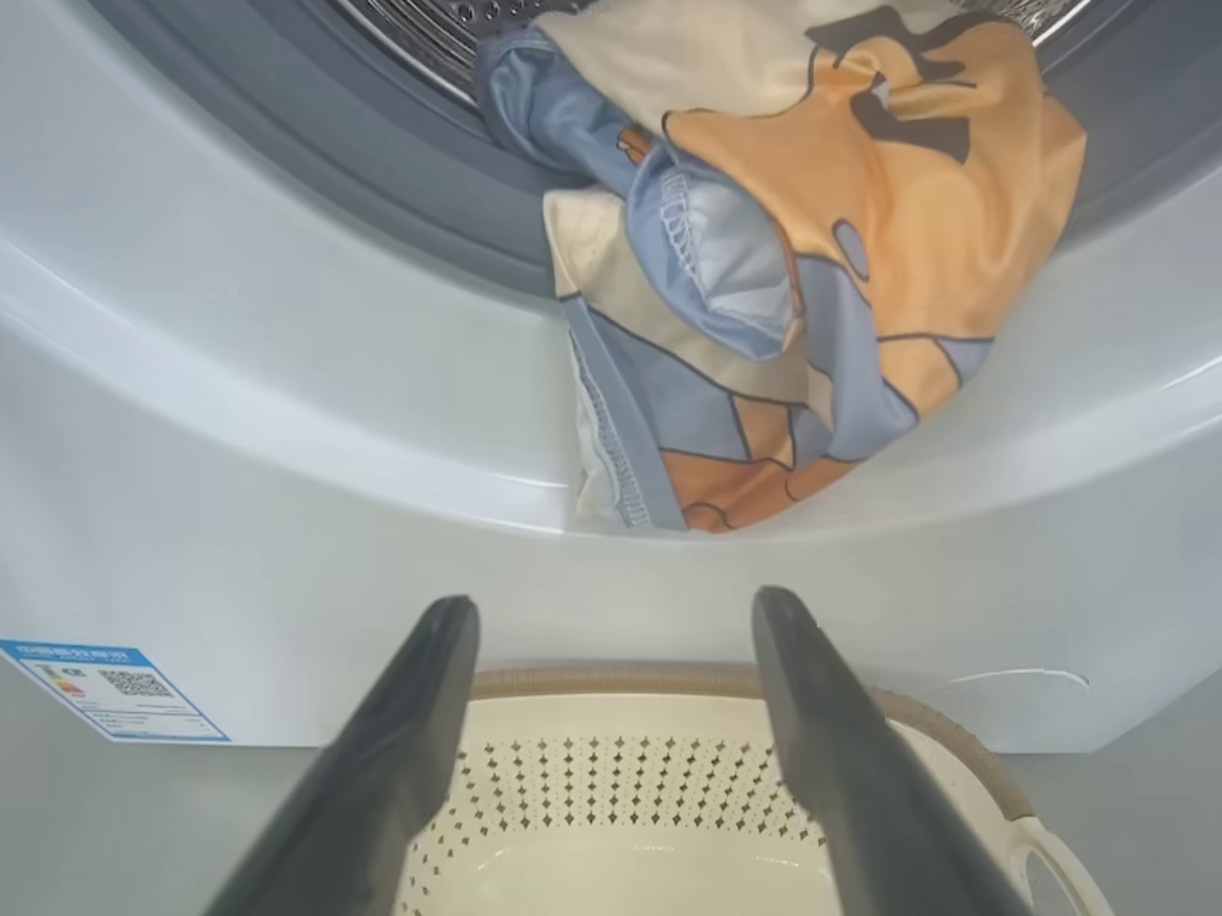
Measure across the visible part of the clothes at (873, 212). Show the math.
Actual span ≈ 12.8 cm
Edges: (556, 291), (1082, 161)
Span in pixels = √((1082 − 556)² + (291 − 161)²) = 542 px
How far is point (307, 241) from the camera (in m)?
0.175
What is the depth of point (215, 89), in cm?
14.9
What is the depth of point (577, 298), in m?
0.171
